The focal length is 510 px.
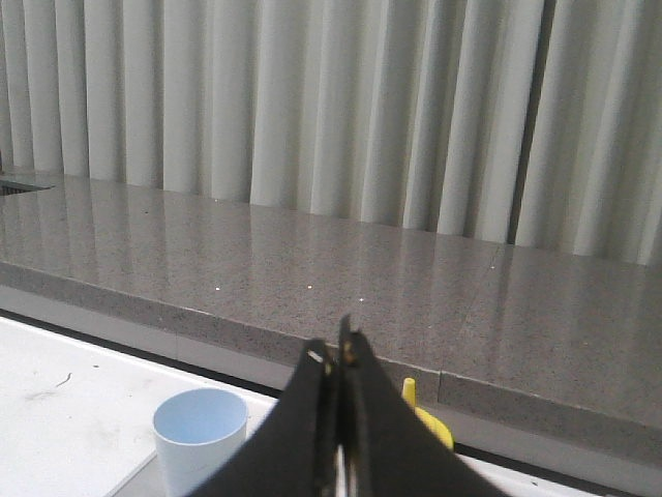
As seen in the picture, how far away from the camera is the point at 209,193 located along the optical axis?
1.414 meters

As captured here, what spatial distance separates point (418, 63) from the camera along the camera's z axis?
1107mm

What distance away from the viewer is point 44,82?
1545 mm

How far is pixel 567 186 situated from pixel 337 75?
0.555 m

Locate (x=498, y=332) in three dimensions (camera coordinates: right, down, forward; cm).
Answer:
(22.1, 12.5, 66.4)

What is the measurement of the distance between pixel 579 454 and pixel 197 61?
1.223m

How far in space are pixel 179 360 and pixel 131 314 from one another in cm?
9.4

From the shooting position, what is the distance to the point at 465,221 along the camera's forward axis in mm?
1163

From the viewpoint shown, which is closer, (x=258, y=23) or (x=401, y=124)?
(x=401, y=124)

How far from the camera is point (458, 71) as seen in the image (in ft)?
3.501

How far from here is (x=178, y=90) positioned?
1.357 m

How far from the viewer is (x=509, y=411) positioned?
0.532 meters

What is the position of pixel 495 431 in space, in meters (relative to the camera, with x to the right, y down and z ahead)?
(0.179, 0.207, 0.548)

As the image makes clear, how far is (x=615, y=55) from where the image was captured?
94.0 centimetres

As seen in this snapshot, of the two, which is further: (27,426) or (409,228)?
(409,228)

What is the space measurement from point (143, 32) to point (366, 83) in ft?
2.117

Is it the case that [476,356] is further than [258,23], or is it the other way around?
[258,23]
